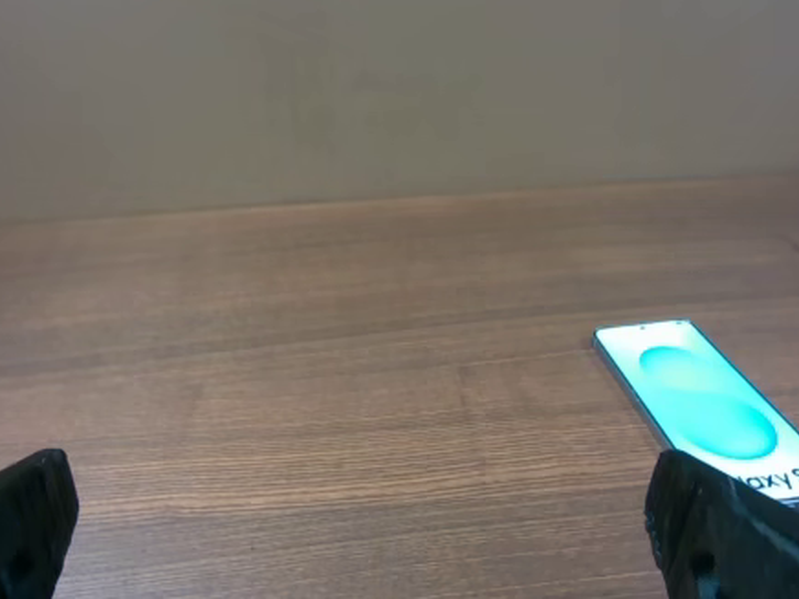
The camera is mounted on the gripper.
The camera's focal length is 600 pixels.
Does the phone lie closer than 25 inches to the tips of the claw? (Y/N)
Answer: Y
